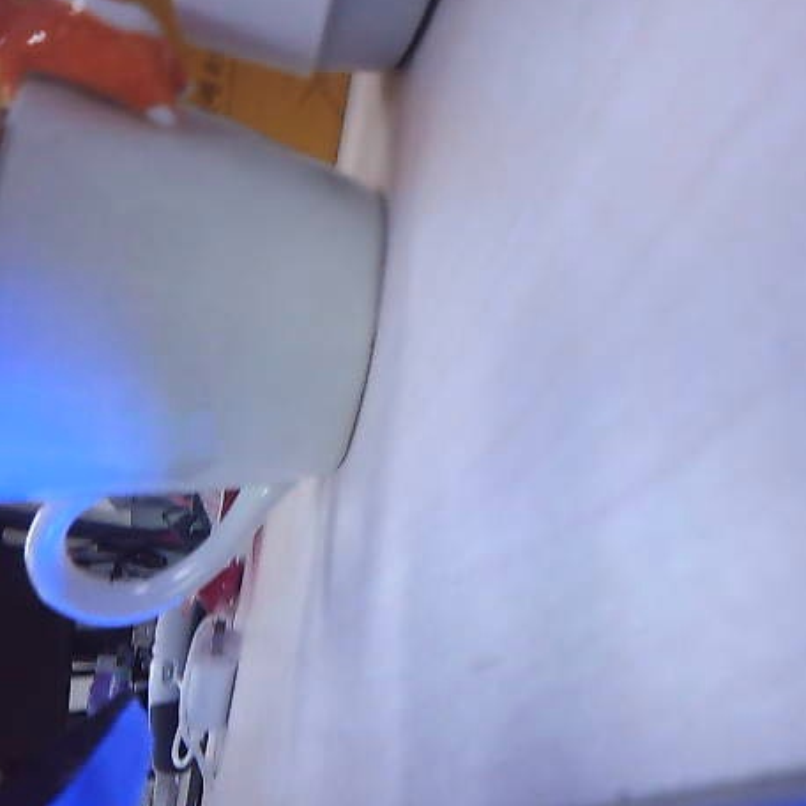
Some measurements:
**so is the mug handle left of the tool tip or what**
Yes

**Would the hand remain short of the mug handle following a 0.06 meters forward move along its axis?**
Yes

